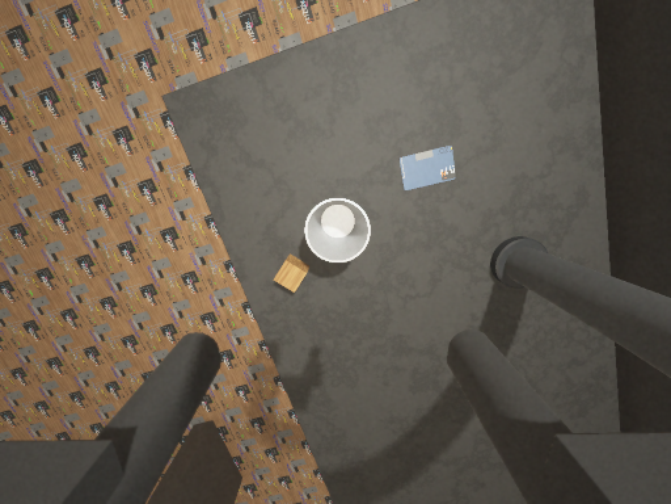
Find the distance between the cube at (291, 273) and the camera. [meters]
0.45 meters, roughly.
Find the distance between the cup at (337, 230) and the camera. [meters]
0.47 meters, roughly.
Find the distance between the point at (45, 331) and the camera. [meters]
1.58 meters, roughly.
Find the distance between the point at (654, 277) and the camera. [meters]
0.48 meters, roughly.
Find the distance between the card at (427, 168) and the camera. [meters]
0.45 meters, roughly.
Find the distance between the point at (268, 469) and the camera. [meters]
1.82 meters, roughly.
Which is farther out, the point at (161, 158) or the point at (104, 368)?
The point at (104, 368) is the more distant one.
